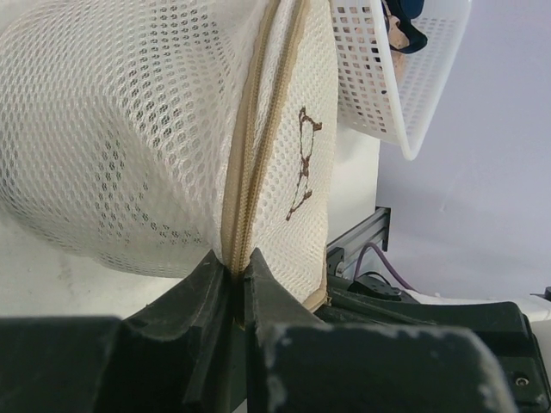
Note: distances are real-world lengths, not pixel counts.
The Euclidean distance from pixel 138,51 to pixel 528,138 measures 64 cm.
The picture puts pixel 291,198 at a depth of 19 cm.
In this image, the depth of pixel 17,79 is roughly 17 cm.
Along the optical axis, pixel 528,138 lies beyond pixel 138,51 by 46 cm.
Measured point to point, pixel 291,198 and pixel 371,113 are 30 cm apart.
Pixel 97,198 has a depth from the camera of 16 cm.
